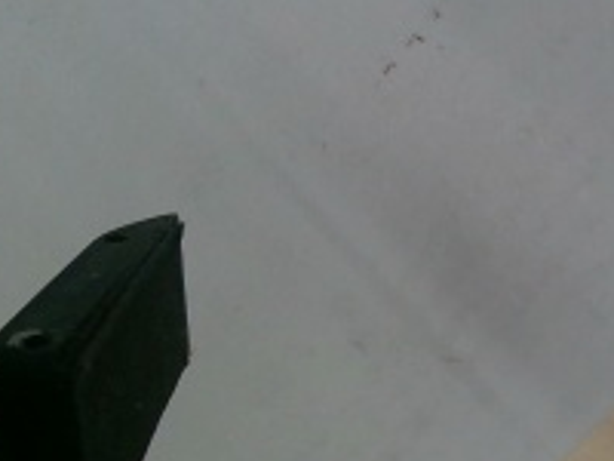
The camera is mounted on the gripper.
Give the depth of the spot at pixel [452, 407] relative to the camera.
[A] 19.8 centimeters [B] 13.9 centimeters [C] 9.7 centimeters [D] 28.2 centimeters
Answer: A
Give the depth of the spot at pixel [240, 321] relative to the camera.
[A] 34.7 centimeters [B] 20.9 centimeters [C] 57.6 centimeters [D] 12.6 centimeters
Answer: B
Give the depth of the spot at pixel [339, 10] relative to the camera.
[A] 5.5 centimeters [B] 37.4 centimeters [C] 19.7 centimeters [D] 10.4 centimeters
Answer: C
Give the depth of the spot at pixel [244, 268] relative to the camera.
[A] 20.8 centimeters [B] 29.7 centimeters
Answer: A
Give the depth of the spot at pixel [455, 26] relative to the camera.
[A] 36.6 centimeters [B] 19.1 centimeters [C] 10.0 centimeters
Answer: B
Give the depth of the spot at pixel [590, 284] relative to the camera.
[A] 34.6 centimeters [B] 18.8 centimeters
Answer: B
